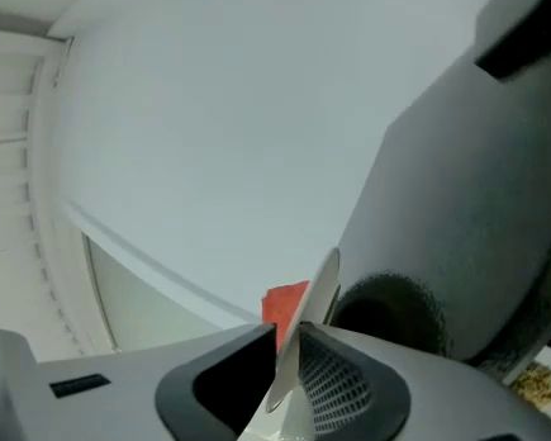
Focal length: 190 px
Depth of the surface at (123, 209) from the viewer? 59.8 centimeters.
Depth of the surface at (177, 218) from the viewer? 52.2 centimeters.
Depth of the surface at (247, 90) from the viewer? 37.1 centimeters.
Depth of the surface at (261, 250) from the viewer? 46.4 centimeters.
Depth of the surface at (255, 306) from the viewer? 52.6 centimeters.
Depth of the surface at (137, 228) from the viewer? 59.8 centimeters.
